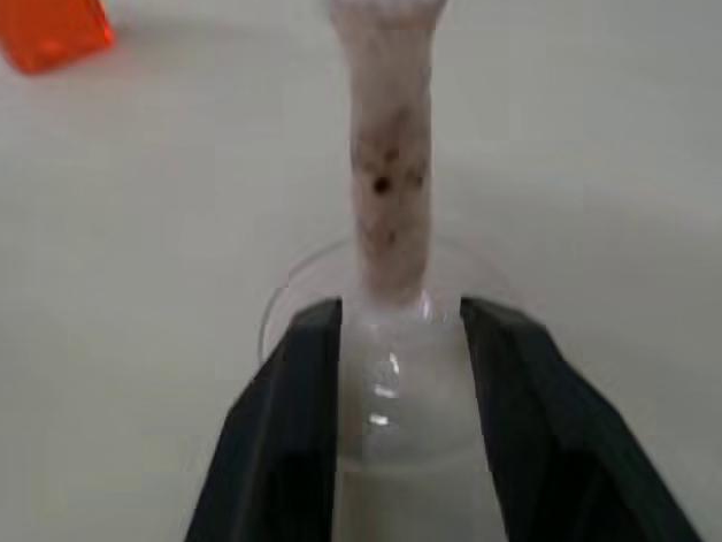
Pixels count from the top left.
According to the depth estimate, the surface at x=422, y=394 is 93 mm from the camera.
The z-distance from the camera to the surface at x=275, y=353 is 73 mm.
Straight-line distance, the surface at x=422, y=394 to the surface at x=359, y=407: 13 mm.
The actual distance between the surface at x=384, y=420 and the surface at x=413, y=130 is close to 56 mm.
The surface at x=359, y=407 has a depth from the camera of 94 mm.
